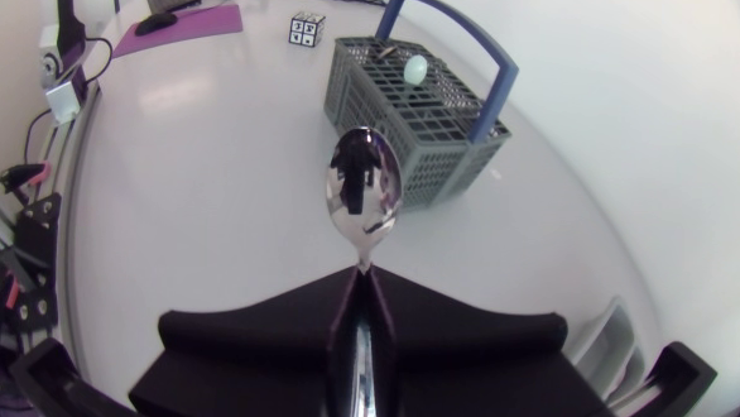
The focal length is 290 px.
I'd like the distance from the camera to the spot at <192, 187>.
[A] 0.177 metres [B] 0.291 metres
[B]
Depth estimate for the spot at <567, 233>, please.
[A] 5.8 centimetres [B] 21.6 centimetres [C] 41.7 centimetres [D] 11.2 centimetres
[C]
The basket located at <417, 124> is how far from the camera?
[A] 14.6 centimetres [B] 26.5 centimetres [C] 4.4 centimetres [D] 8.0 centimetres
[B]
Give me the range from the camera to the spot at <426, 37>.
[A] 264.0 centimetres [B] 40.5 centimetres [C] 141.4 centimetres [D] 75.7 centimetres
[D]
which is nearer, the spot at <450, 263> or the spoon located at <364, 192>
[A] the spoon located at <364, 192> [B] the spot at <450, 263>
[A]
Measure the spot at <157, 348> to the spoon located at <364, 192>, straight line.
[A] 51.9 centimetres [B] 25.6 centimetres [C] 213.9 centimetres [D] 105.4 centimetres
[B]
